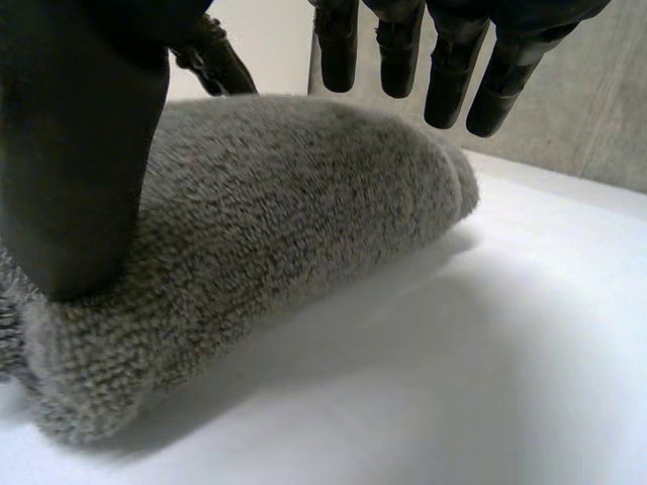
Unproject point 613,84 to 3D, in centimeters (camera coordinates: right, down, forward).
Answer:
(36.2, -19.1, 48.7)

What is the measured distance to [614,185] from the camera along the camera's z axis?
0.50 meters

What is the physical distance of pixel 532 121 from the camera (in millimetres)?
564

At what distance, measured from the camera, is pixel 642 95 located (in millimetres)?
468

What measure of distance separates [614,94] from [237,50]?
0.60 metres

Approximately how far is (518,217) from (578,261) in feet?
0.27

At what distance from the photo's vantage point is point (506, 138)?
23.41 inches

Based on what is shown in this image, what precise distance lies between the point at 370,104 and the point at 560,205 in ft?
1.47

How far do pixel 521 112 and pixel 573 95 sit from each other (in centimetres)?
6.9

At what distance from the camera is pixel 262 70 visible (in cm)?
78.4

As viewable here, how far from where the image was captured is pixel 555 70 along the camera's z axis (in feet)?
1.74

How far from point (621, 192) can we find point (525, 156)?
0.440ft

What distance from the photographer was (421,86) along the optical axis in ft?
2.25

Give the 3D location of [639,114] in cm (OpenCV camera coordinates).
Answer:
(38.4, -15.0, 47.4)

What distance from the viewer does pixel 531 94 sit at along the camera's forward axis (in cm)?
55.8

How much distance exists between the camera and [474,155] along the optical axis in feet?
1.99

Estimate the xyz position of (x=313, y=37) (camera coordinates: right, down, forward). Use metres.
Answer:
(-0.013, -0.433, 0.853)

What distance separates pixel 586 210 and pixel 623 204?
0.06 m
